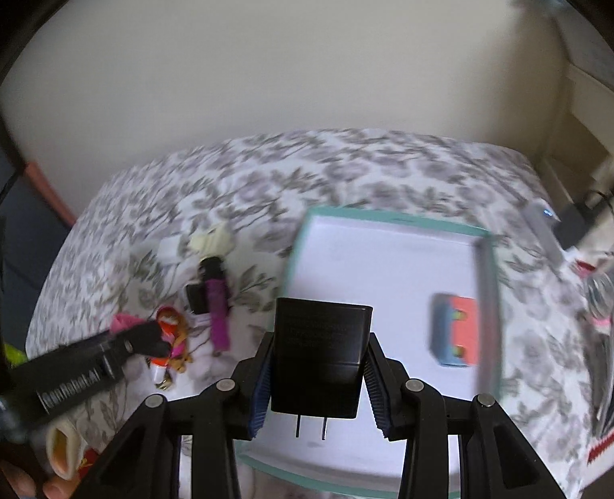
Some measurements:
Operator: is the black block seen at (x=198, y=298) further away than 10 cm from cam
Robot: yes
Operator: Check: the plain pale wall seen at (x=272, y=71) nearer than 90 cm to camera?
Robot: yes
Operator: whats closer to the camera the cream clip seen at (x=212, y=242) or the black plug-in charger seen at (x=321, y=352)
Robot: the black plug-in charger
Operator: What distance separates the grey floral cloth seen at (x=353, y=168) from the camera, in centimeters?
Robot: 38.7 cm
